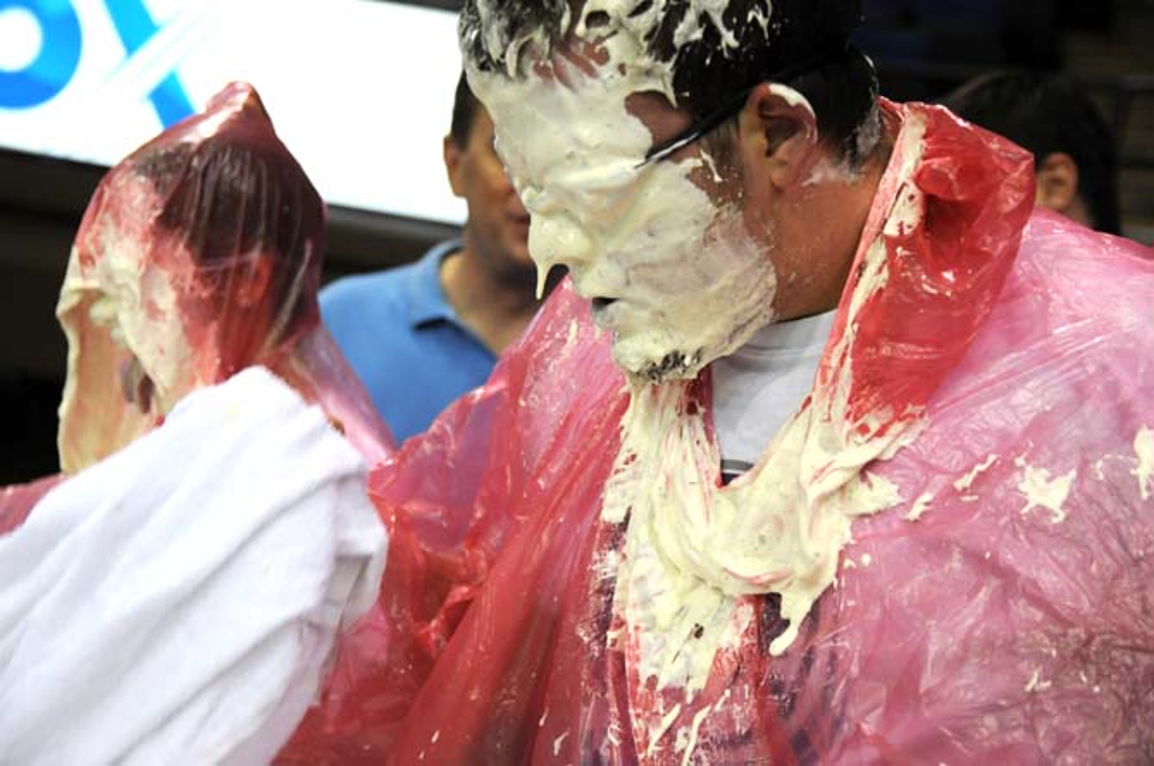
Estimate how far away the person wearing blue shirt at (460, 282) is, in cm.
310.7
